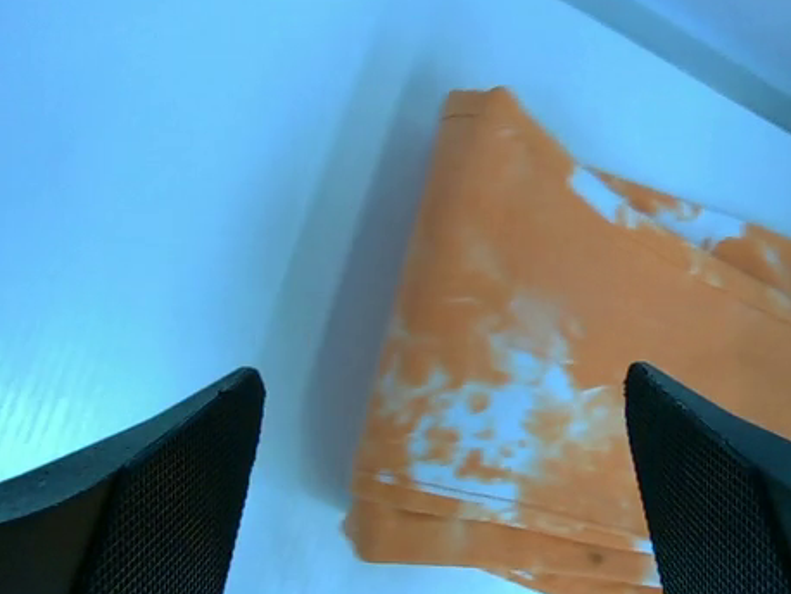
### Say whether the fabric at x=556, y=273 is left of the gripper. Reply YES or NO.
NO

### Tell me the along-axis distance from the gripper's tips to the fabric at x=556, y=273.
roughly 120mm

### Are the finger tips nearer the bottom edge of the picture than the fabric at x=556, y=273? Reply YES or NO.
YES

